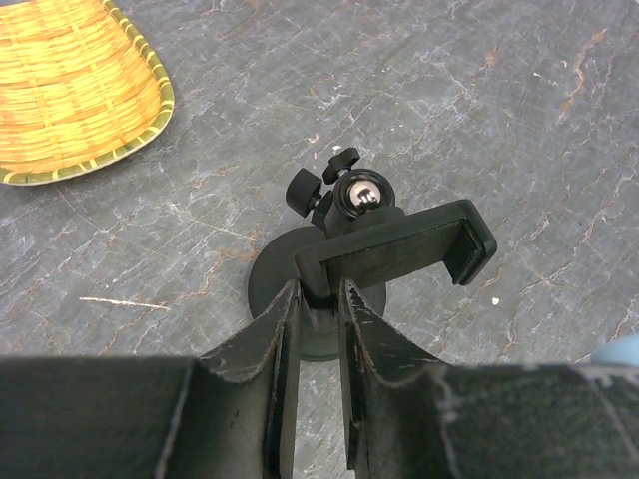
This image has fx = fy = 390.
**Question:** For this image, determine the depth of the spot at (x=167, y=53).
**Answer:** The camera is 0.401 metres from the spot at (x=167, y=53).

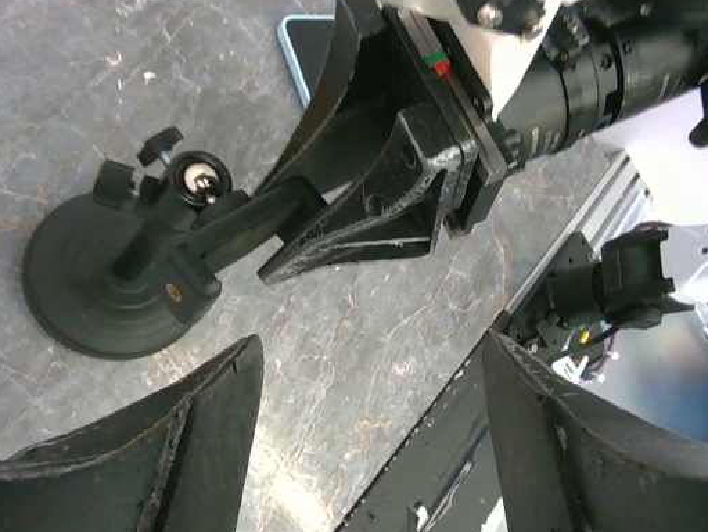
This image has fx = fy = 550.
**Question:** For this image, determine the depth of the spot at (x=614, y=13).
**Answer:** The camera is 0.188 metres from the spot at (x=614, y=13).

